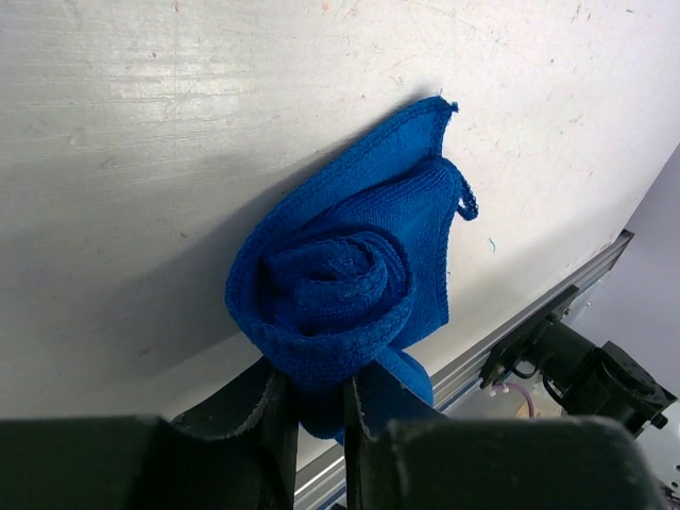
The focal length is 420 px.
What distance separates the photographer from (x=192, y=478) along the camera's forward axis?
0.138 feet

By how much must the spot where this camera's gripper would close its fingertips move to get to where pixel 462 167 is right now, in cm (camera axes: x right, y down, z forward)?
(6.1, -6.6, 4.2)

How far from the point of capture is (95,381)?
11.8 centimetres

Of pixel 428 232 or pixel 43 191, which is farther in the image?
pixel 428 232

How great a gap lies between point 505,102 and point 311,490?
0.909ft

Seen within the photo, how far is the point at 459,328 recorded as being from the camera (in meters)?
0.33

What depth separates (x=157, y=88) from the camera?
0.09 metres

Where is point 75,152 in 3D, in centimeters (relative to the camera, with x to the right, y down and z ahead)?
(-5.5, -2.2, 8.3)

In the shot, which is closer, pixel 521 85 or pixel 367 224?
pixel 367 224

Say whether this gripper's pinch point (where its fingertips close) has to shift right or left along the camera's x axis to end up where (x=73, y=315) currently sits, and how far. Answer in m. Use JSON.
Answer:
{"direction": "left", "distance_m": 0.060}

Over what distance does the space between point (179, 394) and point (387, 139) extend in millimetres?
114

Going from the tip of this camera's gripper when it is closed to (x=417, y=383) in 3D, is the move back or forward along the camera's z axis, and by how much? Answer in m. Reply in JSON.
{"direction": "forward", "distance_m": 0.026}

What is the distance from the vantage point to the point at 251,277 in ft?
0.38

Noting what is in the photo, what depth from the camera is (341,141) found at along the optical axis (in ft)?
0.43

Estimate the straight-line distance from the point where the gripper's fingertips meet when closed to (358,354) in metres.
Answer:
0.05

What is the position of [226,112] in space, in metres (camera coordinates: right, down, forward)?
(-0.029, -0.035, 0.100)

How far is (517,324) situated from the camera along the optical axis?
0.46 meters

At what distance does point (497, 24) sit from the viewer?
0.15 meters

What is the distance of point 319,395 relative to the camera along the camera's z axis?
104 mm

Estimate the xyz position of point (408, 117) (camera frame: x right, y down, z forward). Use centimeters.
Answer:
(2.1, -4.7, 13.9)

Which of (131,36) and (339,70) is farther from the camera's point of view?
(339,70)

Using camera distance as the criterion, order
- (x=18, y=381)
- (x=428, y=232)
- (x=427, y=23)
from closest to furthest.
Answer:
(x=18, y=381), (x=427, y=23), (x=428, y=232)

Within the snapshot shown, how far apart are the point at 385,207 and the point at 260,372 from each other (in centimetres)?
6.9

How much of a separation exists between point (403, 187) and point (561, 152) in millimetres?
174

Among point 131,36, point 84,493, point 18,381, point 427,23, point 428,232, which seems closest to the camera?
point 84,493

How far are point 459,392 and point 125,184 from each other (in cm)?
42.2

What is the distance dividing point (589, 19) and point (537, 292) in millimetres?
306
